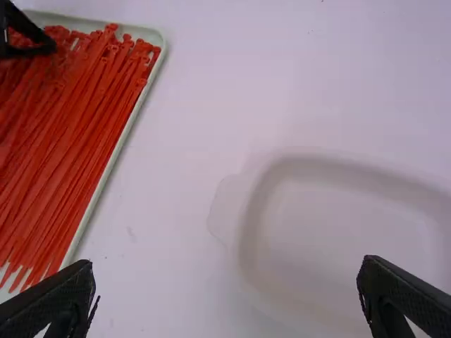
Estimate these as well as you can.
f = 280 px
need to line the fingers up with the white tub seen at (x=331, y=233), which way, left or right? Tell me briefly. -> Right!
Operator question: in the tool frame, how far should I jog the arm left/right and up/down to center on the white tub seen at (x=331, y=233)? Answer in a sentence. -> Move 9.5 cm to the right and 8.8 cm down.
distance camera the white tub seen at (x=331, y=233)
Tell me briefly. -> Around 25.3 cm.
